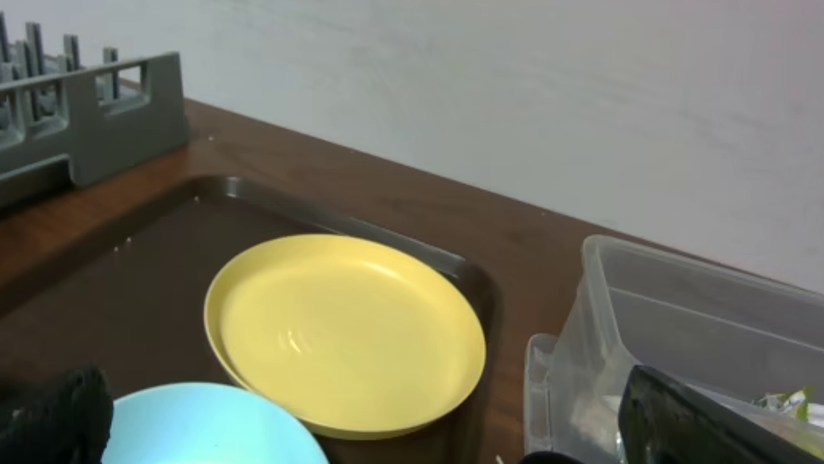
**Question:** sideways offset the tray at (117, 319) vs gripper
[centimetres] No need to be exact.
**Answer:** 16cm left

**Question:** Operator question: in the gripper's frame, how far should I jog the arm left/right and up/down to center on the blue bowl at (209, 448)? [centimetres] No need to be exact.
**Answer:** 7cm left, then 13cm down

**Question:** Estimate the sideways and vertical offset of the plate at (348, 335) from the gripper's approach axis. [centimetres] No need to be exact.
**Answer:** 1cm left, then 15cm down

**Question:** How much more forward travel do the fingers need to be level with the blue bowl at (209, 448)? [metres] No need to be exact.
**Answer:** 0.10m

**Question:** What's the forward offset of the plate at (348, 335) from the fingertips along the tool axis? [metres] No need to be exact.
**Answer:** 0.22m

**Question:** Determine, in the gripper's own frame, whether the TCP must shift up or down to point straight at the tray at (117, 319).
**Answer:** down

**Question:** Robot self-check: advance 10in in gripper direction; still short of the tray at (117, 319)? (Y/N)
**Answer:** N

